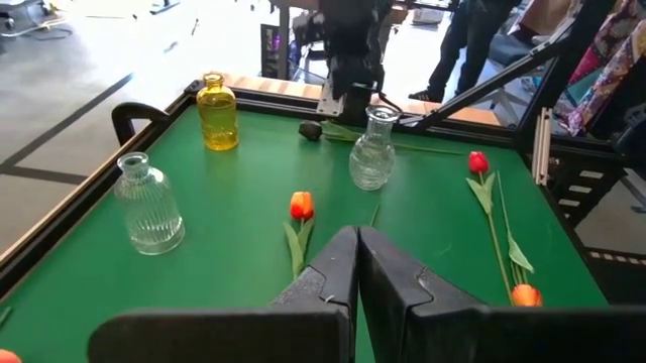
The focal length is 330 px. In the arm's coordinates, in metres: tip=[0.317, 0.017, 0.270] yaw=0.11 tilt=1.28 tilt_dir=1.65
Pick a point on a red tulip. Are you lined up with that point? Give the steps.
Red tulip: at (526, 295)
Going straight down, the gripper lands: below the image
Error right in the image ≈ 0.255 m
Error up in the image ≈ 0.156 m
Image right, in the arm's axes = (cos(yaw), sin(yaw)) = (cos(0.11), sin(0.11)) = (0.994, 0.110)
Image up, in the arm's axes = (-sin(yaw), cos(yaw)) = (-0.110, 0.994)
Move = error right · image right + error up · image up = 0.255 · (0.994, 0.110) + 0.156 · (-0.110, 0.994) = (0.236, 0.183) m
Goal = tip + move = (0.317, 0.017) + (0.236, 0.183) = (0.553, 0.200) m
Length of the move = √(0.236² + 0.183²) = 0.299 m
Lined up (within 0.02 m)? 0.299 ≥ 0.02, so no
